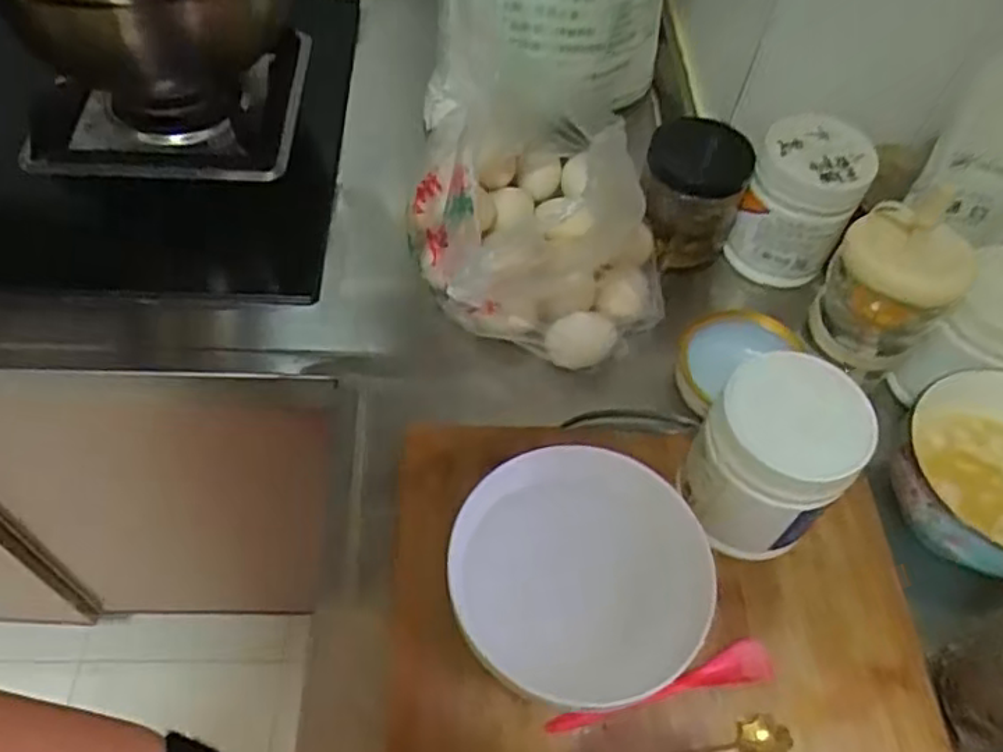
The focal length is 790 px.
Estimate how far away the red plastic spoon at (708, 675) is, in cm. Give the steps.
Edges: (547, 722), (772, 664)
Physical size parallel to the image plane ≈ 13.6 cm
Apparent size = √((772 - 547)² + (722 - 664)²) = 232 px
Distance from the camera = focal length · physical size / apparent size = 790 · 13.6 / 232 = 46.3 cm
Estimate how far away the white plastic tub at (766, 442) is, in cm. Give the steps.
Edges: (863, 390), (710, 546)
Physical size parallel to the image plane ≈ 13.3 cm
Apparent size = √((863 - 710)² + (546 - 390)²) = 219 px
Distance from the camera = focal length · physical size / apparent size = 790 · 13.3 / 219 = 48.0 cm
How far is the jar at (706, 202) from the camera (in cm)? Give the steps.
Edges: (697, 116), (697, 267)
Physical size parallel to the image plane ≈ 12.2 cm
Apparent size = 267 - 116 = 151 px
Distance from the camera = focal length · physical size / apparent size = 790 · 12.2 / 151 = 63.8 cm
